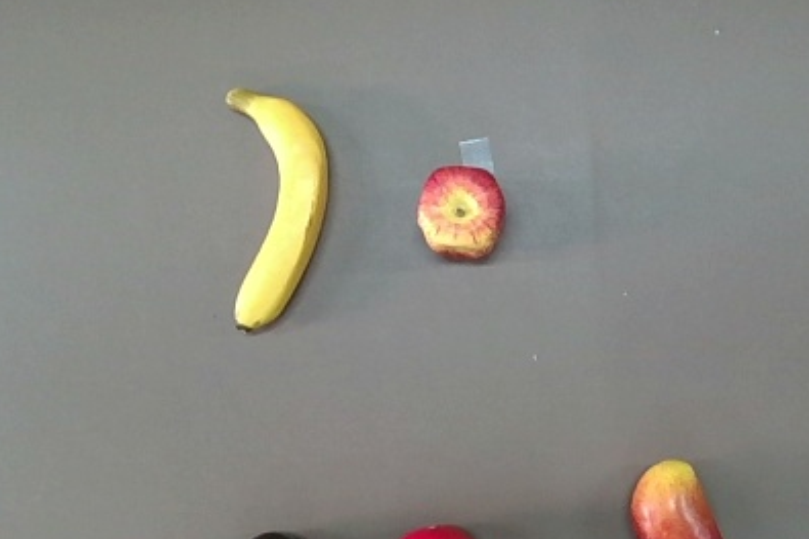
Were the wrist camera rolled upside down about its lens axis, would the banana at x=293, y=140 show up to the left or right of the red apple at x=461, y=203? Return JSON. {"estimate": "right"}
If I poke the right side of the banana at x=293, y=140, as seen in the image, does it move closer to the red apple at x=461, y=203? Return JSON. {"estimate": "no"}
